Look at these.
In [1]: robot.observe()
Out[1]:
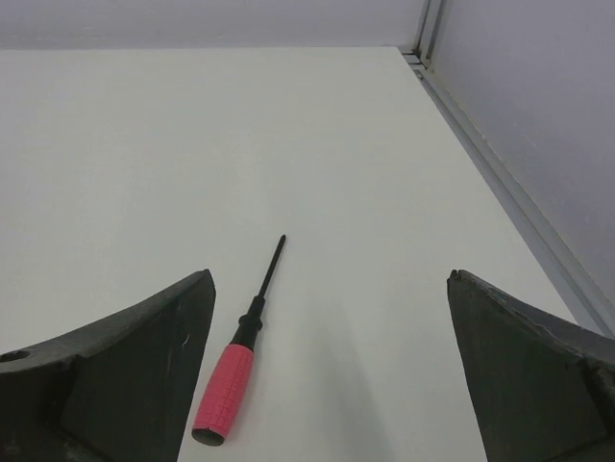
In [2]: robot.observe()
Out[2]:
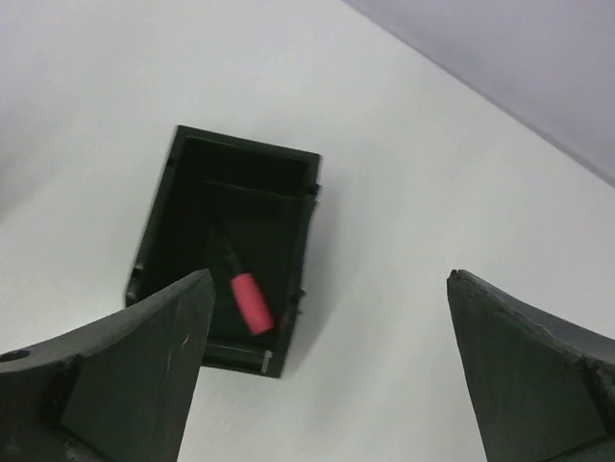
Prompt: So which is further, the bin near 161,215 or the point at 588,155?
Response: The point at 588,155

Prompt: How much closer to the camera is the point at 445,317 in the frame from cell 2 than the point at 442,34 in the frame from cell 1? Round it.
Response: 0.17 m

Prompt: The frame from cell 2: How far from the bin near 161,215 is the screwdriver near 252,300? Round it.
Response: 0.10 m

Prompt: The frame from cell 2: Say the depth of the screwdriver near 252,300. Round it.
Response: 0.35 m

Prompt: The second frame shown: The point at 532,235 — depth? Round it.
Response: 0.43 m

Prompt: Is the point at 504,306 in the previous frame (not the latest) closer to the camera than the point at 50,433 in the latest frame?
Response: Nope

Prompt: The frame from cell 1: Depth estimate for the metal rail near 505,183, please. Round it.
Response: 0.43 m

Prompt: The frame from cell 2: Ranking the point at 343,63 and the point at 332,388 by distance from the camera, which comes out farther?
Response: The point at 343,63

